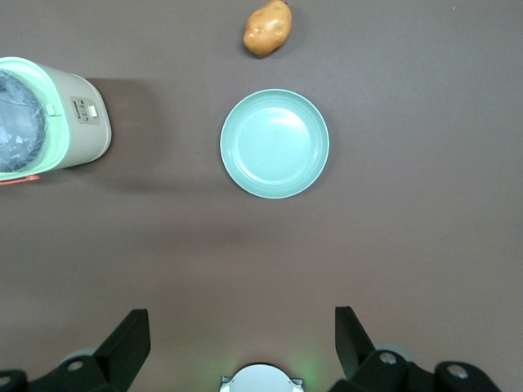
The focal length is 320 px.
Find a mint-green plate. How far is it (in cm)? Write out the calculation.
Pixel: (274, 134)
Edges: (274, 89), (274, 198)
Apparent size = 198 - 89 = 109 px
Physical size ≈ 19.7 cm
Distance from the camera = focal length * physical size / apparent size = 320 * 19.7 / 109 = 57.8 cm
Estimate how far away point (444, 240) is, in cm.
62.4
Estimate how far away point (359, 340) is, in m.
0.11
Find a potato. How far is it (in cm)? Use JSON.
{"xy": [267, 28], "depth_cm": 50.6}
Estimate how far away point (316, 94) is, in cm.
57.5
